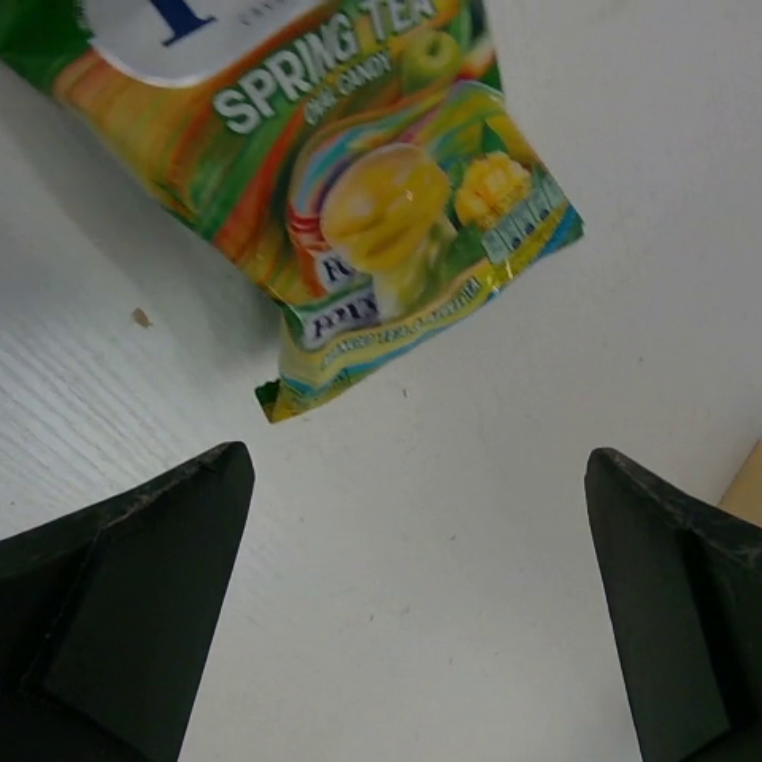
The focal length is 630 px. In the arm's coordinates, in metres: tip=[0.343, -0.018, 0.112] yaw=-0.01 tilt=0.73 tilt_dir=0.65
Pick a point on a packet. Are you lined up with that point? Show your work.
Packet: at (334, 142)
Going straight down, the gripper lands at: (320, 379)
Gap right in the picture ≈ 0.011 m
Gap up in the picture ≈ 0.066 m
Picture right, in the arm's axes = (cos(yaw), sin(yaw)) = (cos(-0.01), sin(-0.01)) = (1.000, -0.010)
Picture up, in the arm's axes = (-sin(yaw), cos(yaw)) = (0.010, 1.000)
Move = gap right × picture right + gap up × picture up = 0.011 × (1.000, -0.010) + 0.066 × (0.010, 1.000) = (0.012, 0.066) m
Goal = tip + move = (0.343, -0.018) + (0.012, 0.066) = (0.355, 0.048) m
Length of the move = √(0.012² + 0.066²) = 0.067 m
Lined up (within 0.02 m)? 0.067 ≥ 0.02, so no
